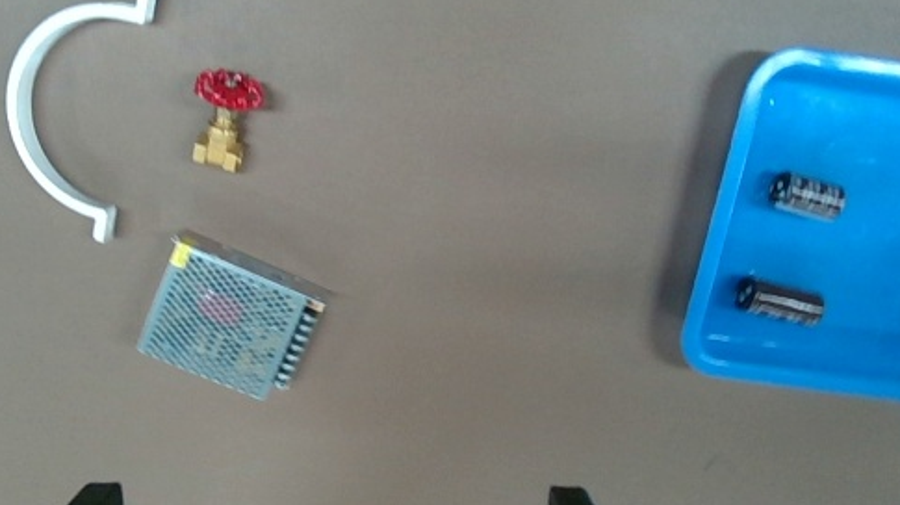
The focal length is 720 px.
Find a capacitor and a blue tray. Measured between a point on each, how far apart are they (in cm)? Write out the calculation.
Capacitor: at (765, 299), depth: about 57.6 cm
Blue tray: at (867, 125), depth: about 56.9 cm
Gap in the image plane: about 16.0 cm
Depth gap = 57.6 - 56.9 = 0.7 cm
Straight-line distance = sqrt(gap in the image plane^2 + depth gap^2) = sqrt(16.0^2 + 0.7^2) = 16.0 cm
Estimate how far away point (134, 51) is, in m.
0.556
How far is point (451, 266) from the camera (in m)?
0.600
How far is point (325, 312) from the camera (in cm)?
61.0
